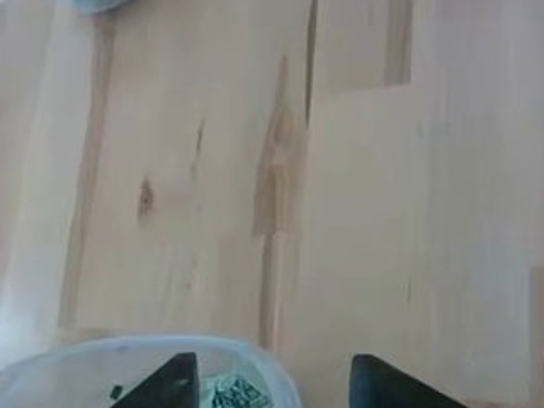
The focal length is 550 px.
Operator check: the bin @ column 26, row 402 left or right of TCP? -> The bin @ column 26, row 402? left.
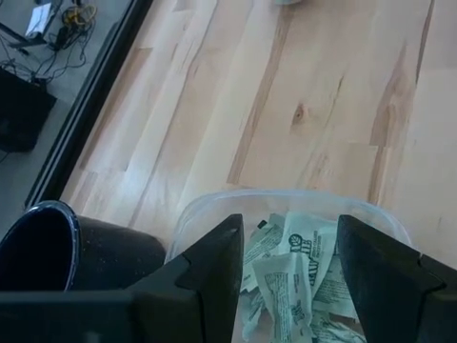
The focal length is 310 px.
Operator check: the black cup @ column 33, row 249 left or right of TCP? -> The black cup @ column 33, row 249? left.
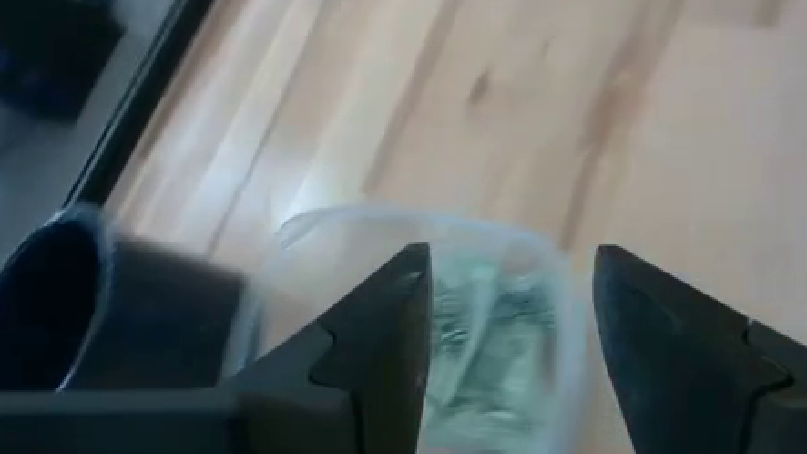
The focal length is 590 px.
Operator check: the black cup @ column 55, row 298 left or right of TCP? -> The black cup @ column 55, row 298? left.
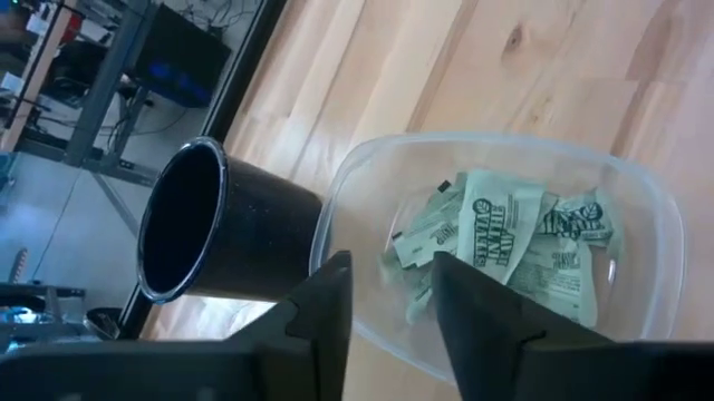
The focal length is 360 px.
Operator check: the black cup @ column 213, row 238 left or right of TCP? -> The black cup @ column 213, row 238? left.
